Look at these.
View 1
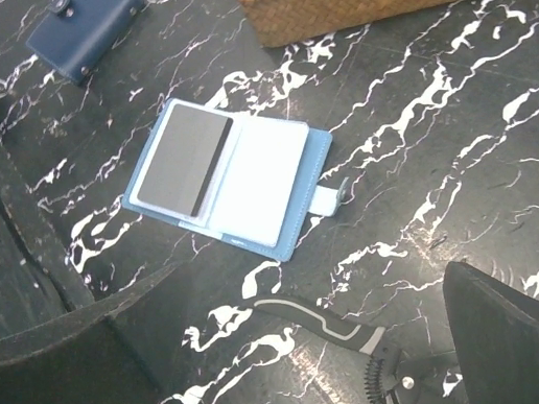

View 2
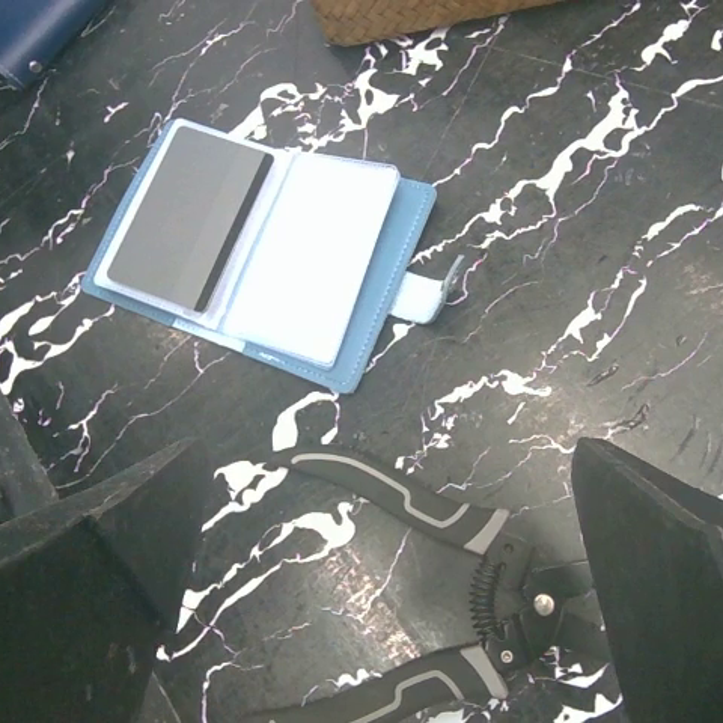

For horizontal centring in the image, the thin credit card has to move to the right.
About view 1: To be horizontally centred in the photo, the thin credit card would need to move right.
